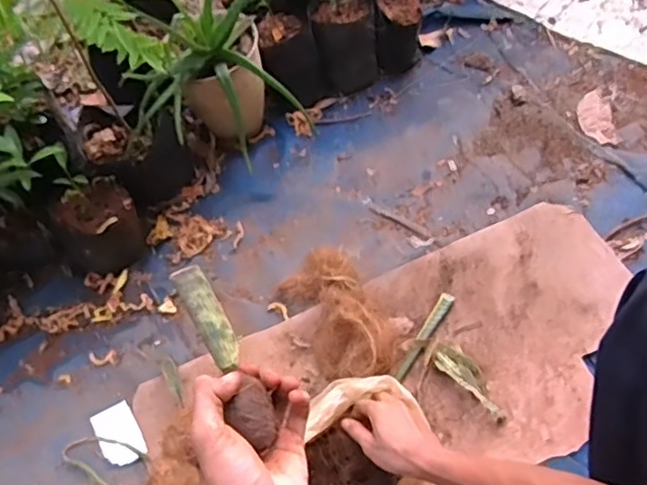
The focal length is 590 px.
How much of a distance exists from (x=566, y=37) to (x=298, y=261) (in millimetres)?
784

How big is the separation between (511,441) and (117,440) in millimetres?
579

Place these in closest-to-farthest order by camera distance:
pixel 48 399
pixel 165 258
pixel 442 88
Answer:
pixel 48 399
pixel 165 258
pixel 442 88

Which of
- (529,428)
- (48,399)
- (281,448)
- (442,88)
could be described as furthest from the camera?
(442,88)

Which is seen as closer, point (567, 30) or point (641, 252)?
point (641, 252)

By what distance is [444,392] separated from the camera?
88.3 centimetres

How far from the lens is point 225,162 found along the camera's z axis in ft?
3.798

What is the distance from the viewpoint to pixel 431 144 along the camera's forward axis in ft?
3.758

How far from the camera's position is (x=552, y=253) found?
97.7 cm

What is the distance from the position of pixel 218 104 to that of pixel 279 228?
23.7 centimetres

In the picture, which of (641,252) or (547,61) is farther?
(547,61)

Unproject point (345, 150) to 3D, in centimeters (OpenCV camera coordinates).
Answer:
(4.3, -17.1, 116.1)

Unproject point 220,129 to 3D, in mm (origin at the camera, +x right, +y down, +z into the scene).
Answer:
(-184, -199, 1107)

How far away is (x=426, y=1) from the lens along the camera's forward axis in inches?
54.34

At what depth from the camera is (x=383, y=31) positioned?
3.881ft

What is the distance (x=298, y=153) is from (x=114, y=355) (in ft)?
1.646

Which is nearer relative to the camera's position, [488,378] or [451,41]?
[488,378]

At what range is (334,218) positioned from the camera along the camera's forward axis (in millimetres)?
1086

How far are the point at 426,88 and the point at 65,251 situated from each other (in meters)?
0.756

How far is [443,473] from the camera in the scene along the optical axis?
56.7 centimetres

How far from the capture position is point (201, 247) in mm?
1069

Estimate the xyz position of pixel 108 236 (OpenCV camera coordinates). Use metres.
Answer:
(-0.356, -0.007, 1.002)

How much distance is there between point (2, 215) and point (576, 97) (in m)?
1.095
